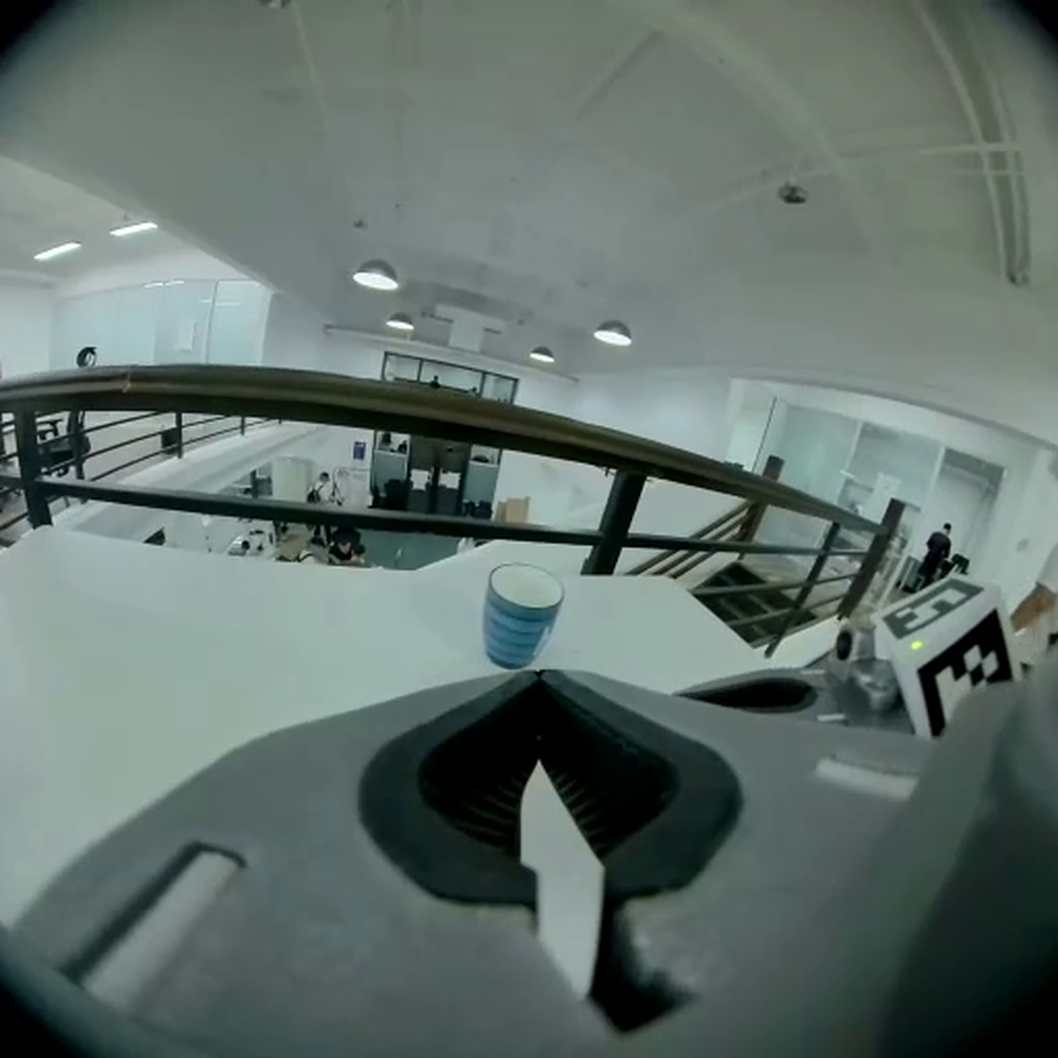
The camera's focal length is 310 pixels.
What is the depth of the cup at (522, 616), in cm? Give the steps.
Actual size: about 6.9 cm
Edges: (485, 614), (555, 619)
Size in the image = sqrt((555 - 485)^2 + (619 - 614)^2) = 70 px
Depth = focal length * actual size / size in the image = 310 * 6.9 / 70 = 30.6 cm
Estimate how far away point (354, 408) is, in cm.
40.8
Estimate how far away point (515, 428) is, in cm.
50.2
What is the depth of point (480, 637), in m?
0.349
